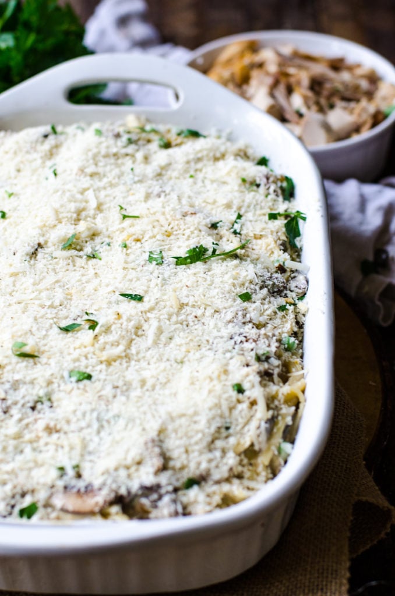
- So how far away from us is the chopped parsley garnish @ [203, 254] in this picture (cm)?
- Approximately 56.2 cm
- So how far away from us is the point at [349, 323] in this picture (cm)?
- Approximately 64.9 cm
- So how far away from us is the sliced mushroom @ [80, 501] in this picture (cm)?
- Approximately 45.8 cm
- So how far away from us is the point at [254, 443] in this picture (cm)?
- Approximately 47.9 cm
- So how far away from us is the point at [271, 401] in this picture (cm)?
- Approximately 49.7 cm
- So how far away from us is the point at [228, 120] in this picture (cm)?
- Approximately 67.7 cm
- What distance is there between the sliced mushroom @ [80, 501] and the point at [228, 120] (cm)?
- Approximately 31.6 cm
